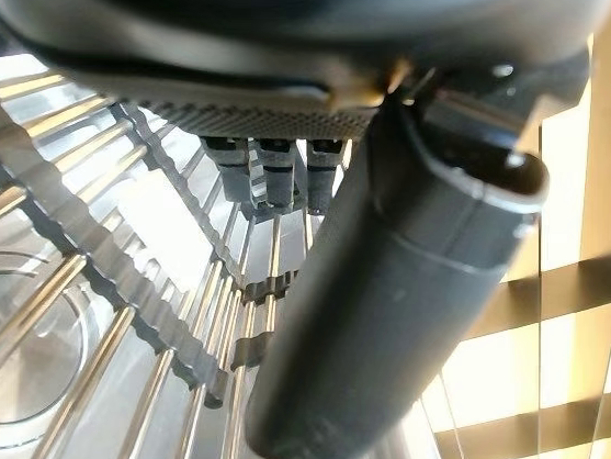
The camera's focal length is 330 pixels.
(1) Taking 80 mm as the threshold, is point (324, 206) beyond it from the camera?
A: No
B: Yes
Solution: B
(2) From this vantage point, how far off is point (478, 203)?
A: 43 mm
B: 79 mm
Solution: A
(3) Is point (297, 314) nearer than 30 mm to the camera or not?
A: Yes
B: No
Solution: B
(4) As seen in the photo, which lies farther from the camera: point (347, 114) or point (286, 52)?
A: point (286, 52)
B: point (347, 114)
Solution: B
